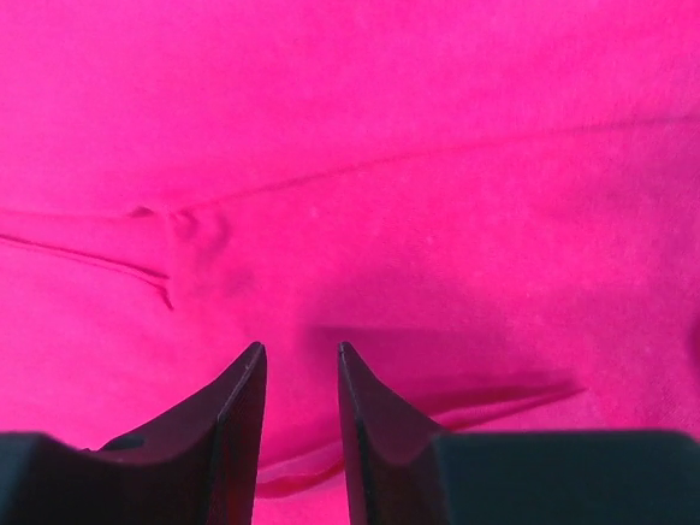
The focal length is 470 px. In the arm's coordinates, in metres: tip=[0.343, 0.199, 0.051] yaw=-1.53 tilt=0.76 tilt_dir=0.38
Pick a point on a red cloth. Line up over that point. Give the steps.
Red cloth: pixel (455, 189)
Where the gripper would land: (324, 332)
Gap right in the image ≈ 0.044 m
Gap up in the image ≈ 0.050 m
Image right, in the arm's axes = (cos(yaw), sin(yaw)) = (cos(-1.53), sin(-1.53)) = (0.041, -0.999)
Image up, in the arm's axes = (-sin(yaw), cos(yaw)) = (0.999, 0.041)
Move = gap right × image right + gap up × image up = 0.044 × (0.041, -0.999) + 0.050 × (0.999, 0.041) = (0.052, -0.042) m
New position = tip + move = (0.343, 0.199) + (0.052, -0.042) = (0.395, 0.157) m
Distance to move = √(0.052² + (-0.042)²) = 0.067 m
Lined up already (within 0.02 m)? 0.067 ≥ 0.02, so no
